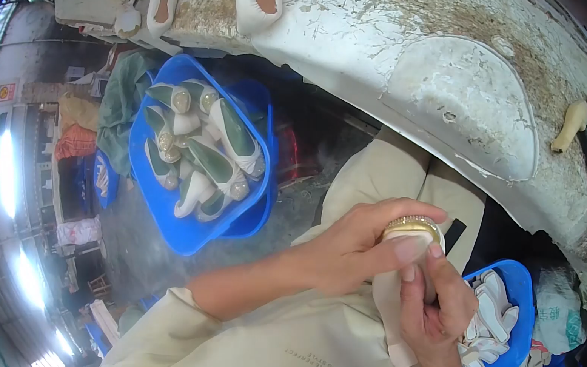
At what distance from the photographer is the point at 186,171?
2.606 feet

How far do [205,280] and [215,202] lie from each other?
460 mm

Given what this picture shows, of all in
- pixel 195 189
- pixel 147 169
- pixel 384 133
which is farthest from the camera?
pixel 147 169

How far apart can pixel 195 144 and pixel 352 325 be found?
57.9cm

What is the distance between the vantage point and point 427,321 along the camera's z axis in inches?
6.22

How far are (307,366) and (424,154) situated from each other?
396 millimetres

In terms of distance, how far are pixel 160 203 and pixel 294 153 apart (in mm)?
557

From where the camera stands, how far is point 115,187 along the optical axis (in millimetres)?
2048

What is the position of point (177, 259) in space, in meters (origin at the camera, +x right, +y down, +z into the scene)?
(-0.935, 0.589, 1.615)

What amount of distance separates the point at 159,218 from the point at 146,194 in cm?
11.8

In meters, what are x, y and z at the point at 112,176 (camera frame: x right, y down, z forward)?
(-1.992, -0.130, 1.987)

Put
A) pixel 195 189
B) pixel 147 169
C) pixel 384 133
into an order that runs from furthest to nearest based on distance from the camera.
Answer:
pixel 147 169 → pixel 195 189 → pixel 384 133

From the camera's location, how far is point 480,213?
0.32 meters

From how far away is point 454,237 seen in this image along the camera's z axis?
299 millimetres

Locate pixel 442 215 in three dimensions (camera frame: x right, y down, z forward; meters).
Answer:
(0.145, 0.027, 0.191)

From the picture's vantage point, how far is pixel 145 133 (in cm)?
77.4

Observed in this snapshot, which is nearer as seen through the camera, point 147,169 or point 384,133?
point 384,133

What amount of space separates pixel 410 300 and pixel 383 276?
4.2 centimetres

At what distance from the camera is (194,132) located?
0.70 metres

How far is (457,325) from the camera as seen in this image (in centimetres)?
12.6

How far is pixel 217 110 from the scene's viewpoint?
1.841ft

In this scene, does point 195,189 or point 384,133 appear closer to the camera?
point 384,133
